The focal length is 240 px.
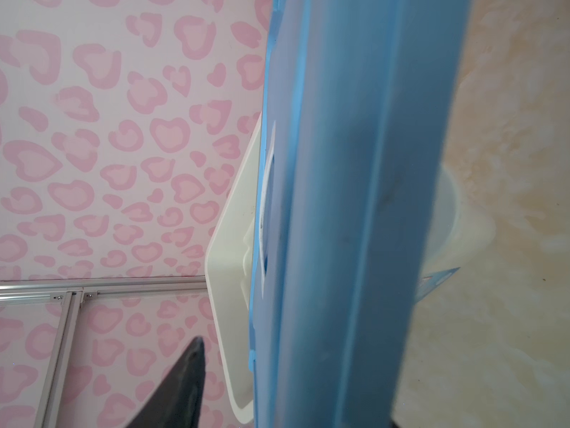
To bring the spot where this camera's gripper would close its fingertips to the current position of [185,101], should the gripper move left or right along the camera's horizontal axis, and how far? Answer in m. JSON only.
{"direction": "left", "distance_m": 0.173}

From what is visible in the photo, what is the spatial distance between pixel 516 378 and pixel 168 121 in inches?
21.55

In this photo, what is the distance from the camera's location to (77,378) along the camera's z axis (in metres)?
0.435

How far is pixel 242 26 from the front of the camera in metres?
0.391

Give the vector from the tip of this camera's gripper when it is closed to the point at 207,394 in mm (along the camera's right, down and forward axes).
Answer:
(-168, 331, 435)

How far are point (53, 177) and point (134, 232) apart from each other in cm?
18.2

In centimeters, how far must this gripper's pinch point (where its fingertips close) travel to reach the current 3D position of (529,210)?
27.0

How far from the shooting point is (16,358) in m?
0.409

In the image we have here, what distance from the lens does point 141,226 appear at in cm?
52.9

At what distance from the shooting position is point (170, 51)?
36.8cm

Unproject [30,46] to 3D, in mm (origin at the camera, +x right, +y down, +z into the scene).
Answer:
(-354, -219, 296)

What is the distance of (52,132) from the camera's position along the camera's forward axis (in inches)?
14.16

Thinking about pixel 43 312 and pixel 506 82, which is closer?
pixel 506 82

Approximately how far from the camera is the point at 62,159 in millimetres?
386

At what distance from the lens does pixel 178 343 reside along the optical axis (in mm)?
574

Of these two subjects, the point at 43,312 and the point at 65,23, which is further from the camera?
the point at 43,312

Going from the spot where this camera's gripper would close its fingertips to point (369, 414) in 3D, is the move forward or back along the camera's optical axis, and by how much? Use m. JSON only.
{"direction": "back", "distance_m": 0.045}

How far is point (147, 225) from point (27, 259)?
24.6cm

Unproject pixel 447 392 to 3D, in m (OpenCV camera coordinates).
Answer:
(0.168, 0.174, 0.271)

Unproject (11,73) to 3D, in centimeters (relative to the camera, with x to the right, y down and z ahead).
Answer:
(-39.2, -18.9, 30.1)

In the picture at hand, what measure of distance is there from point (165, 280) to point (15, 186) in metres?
0.377

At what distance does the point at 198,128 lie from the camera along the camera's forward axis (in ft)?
1.500

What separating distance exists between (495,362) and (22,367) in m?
0.725

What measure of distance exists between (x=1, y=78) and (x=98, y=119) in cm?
12.0

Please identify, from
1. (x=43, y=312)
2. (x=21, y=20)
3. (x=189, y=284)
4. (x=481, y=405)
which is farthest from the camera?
(x=189, y=284)

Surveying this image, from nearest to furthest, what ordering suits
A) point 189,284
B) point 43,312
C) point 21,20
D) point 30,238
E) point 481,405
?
point 481,405 < point 21,20 < point 30,238 < point 43,312 < point 189,284

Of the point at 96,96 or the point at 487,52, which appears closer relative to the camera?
the point at 487,52
